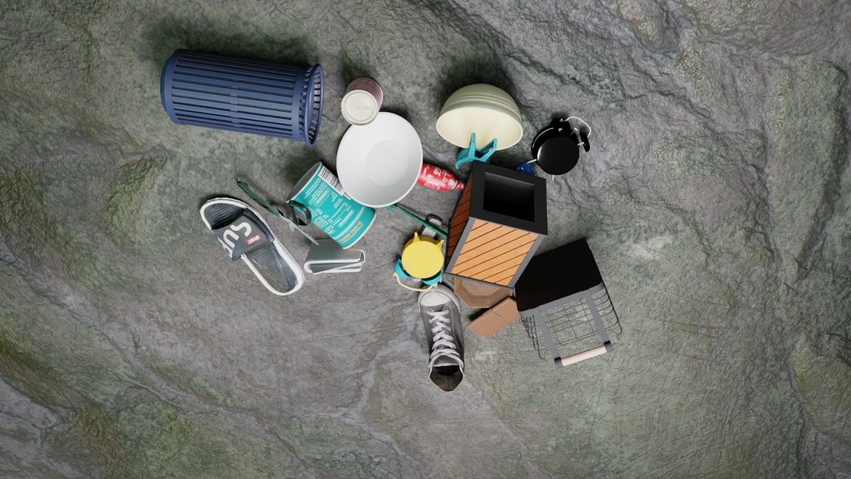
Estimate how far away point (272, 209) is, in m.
1.16
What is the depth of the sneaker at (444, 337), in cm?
132.3
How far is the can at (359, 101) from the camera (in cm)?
107.8
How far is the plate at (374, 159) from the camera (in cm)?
113.1
